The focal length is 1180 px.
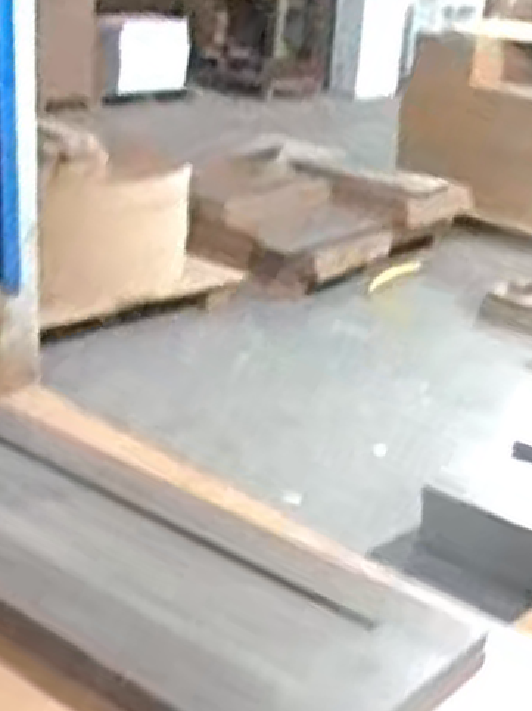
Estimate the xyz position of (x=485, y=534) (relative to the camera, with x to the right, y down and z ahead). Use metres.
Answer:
(0.512, 0.419, 2.741)

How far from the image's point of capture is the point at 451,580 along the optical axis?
2.76 meters

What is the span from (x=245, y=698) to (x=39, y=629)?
209 mm

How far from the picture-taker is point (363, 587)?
1.12m

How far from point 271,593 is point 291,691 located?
0.416ft

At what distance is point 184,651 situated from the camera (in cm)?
101.9

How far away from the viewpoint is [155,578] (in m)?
1.11

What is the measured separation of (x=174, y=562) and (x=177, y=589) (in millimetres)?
43

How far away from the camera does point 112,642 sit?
1.03 meters

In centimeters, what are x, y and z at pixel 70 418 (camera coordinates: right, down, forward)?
(-26.7, 8.6, 159.0)

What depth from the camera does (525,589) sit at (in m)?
2.70

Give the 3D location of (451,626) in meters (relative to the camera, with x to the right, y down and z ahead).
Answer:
(0.171, 0.249, 1.071)

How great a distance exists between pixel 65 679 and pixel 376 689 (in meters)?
0.27

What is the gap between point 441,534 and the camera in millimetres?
2779

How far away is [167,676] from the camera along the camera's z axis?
994 millimetres

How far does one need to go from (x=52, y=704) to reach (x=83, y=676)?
1.68 inches

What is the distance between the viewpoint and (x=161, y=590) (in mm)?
1092
